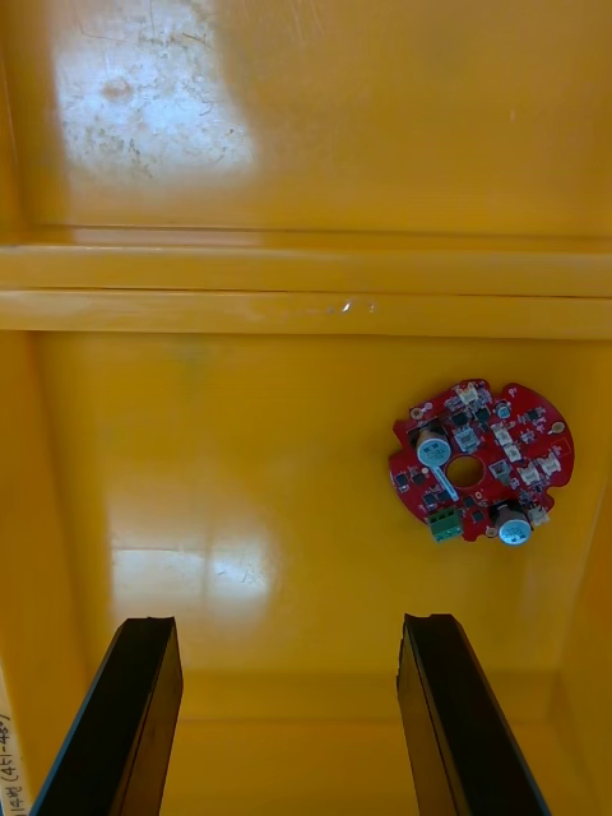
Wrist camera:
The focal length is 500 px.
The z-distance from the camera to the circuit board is 25.0 cm.
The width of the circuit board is 9.2 cm.
